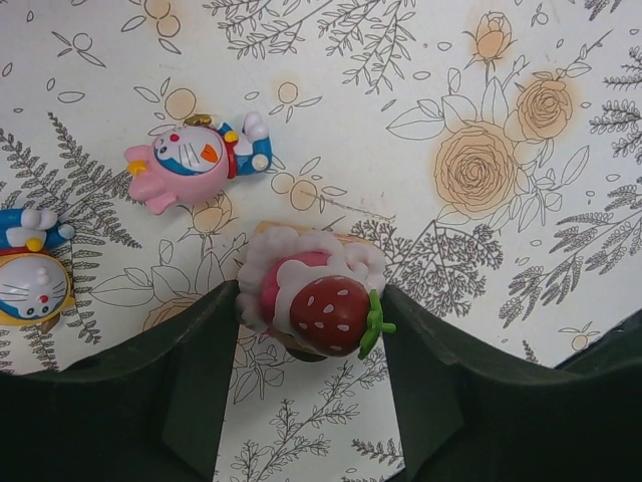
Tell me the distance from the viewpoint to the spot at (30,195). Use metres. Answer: About 0.153 meters.
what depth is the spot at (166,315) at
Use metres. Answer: About 0.167 meters.
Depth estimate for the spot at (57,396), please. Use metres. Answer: About 0.045 meters.
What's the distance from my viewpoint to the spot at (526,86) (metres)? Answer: About 0.171 meters.
